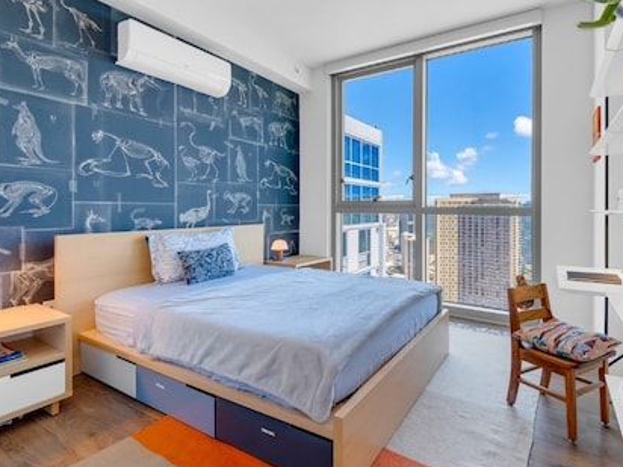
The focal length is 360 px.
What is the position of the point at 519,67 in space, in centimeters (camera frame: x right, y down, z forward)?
(204, -162, 315)

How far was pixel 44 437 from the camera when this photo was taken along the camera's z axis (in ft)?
7.06

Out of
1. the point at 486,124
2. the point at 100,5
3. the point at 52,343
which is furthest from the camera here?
the point at 486,124

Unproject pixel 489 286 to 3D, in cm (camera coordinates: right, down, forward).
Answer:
(187, 55, 354)

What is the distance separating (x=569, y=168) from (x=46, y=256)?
4.05 m

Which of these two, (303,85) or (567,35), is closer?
(567,35)

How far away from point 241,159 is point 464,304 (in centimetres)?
286

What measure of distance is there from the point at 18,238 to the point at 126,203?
2.25ft

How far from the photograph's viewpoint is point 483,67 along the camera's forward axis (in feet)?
11.1

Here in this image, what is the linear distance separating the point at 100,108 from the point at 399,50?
2796mm

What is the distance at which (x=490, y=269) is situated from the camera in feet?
11.5

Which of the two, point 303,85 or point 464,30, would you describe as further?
point 303,85

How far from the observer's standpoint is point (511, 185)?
3281 millimetres

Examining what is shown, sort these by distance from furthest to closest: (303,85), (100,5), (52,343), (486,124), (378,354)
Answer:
(303,85) → (486,124) → (100,5) → (52,343) → (378,354)

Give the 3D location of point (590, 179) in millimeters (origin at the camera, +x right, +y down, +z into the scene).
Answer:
(2389, -462, 2717)

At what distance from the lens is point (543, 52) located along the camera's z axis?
2.87 meters

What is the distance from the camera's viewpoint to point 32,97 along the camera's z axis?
261cm

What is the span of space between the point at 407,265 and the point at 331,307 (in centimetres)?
217

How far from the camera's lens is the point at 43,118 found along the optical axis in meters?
2.66

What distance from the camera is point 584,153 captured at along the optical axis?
8.96ft

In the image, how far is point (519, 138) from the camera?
3.19 m

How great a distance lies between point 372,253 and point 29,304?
3246 mm

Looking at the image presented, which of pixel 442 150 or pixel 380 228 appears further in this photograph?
pixel 380 228
